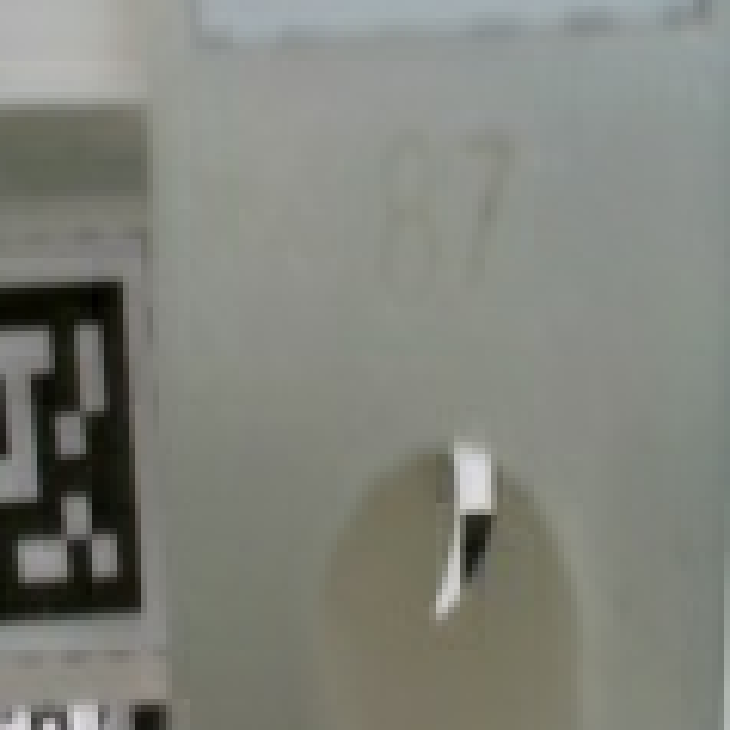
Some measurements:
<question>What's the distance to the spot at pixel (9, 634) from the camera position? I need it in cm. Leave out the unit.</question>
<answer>10.0</answer>
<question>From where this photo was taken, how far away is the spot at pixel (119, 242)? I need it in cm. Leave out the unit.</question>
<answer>9.5</answer>
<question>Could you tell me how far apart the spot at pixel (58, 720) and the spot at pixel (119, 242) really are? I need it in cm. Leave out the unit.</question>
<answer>9.8</answer>
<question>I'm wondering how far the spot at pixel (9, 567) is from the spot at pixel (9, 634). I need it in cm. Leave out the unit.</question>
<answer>0.4</answer>
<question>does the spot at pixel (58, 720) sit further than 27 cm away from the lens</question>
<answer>No</answer>
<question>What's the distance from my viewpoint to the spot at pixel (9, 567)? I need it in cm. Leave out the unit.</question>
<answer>9.9</answer>
